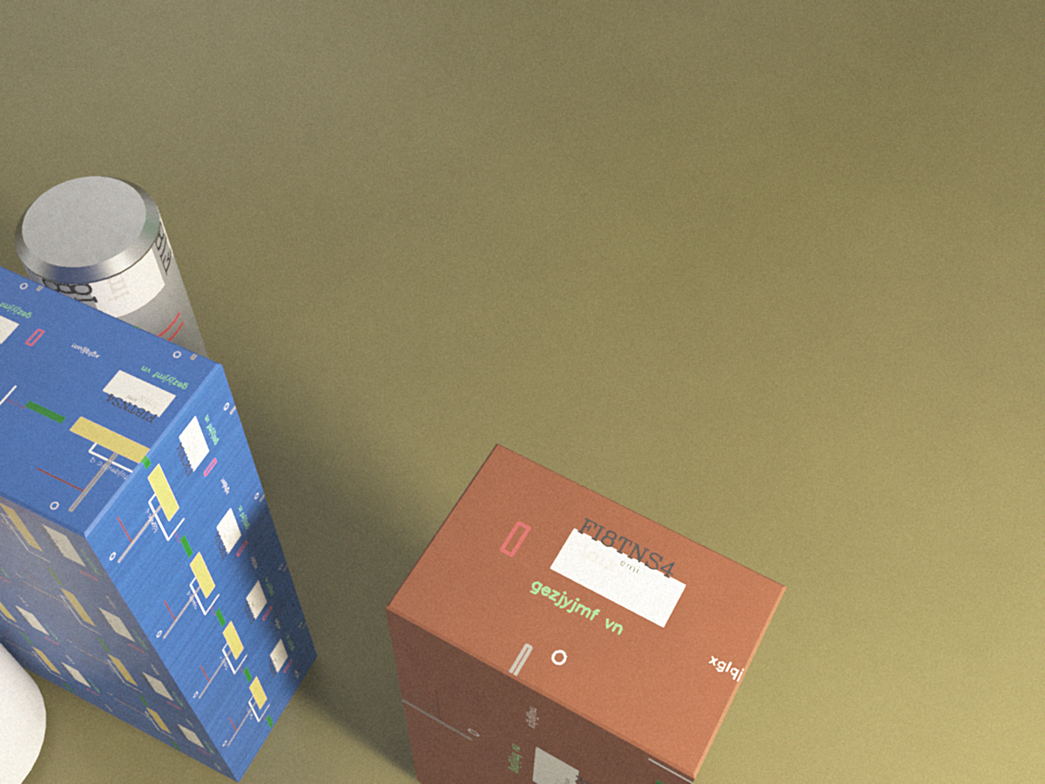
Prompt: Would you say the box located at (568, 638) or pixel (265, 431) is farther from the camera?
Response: pixel (265, 431)

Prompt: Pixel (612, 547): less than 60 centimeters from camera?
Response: yes

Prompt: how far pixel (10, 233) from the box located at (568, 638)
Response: ~42.9 centimeters

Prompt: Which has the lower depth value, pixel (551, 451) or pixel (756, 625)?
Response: pixel (756, 625)

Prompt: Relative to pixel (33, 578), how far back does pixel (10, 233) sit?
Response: ~26.5 centimeters

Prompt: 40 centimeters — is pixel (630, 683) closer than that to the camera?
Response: yes

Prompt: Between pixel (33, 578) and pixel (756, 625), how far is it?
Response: ~20.9 centimeters

